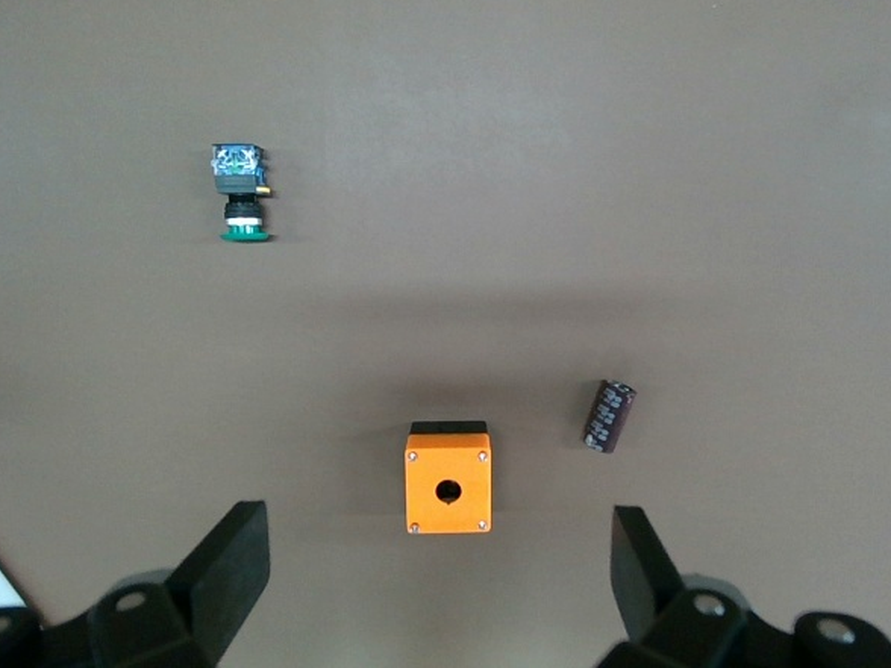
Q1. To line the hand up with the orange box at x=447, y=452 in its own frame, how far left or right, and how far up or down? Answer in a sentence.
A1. The gripper should go 1.7 centimeters to the left and 9.9 centimeters down.

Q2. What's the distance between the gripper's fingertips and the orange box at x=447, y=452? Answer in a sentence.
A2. From the end effector fingertips to the orange box at x=447, y=452 it is 33.3 centimeters.

